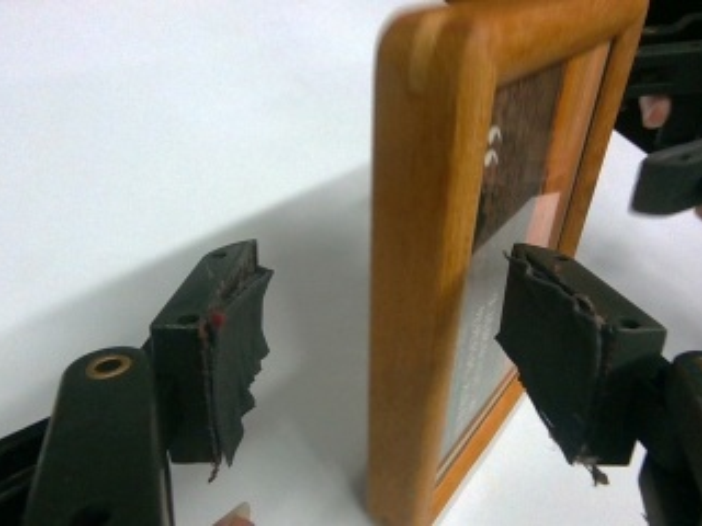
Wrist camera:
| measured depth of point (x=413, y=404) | 13.0 cm |
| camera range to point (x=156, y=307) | 20.8 cm |
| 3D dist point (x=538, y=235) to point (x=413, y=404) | 7.7 cm |
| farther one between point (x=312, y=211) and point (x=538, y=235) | point (x=312, y=211) |
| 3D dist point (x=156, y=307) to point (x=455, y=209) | 15.6 cm |
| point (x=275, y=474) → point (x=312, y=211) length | 14.6 cm |
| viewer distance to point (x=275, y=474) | 18.4 cm |
